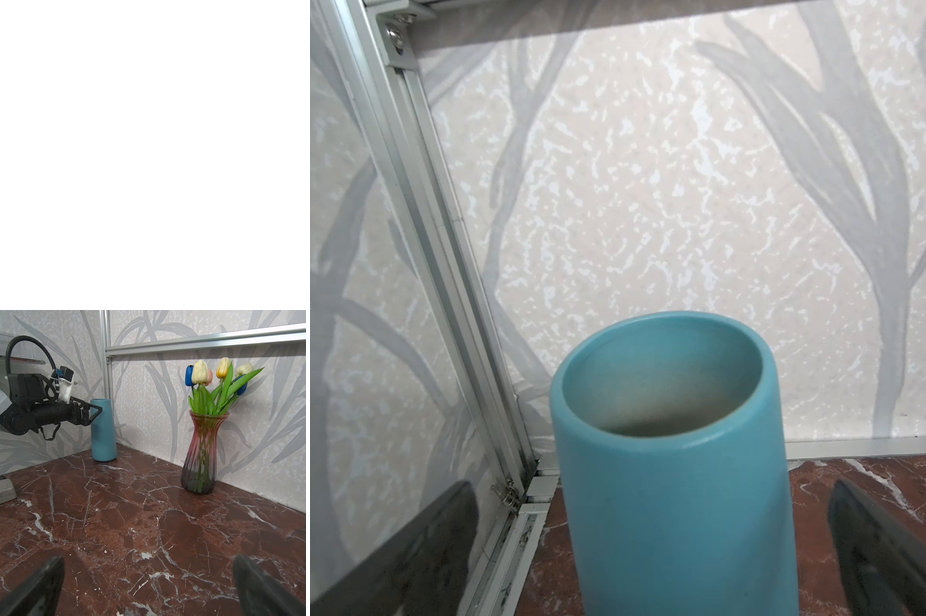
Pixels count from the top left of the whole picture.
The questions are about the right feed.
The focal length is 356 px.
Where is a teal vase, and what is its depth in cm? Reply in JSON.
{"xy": [674, 503], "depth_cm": 8.8}
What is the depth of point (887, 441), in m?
0.352
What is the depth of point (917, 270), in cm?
31.0
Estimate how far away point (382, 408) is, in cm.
25.4
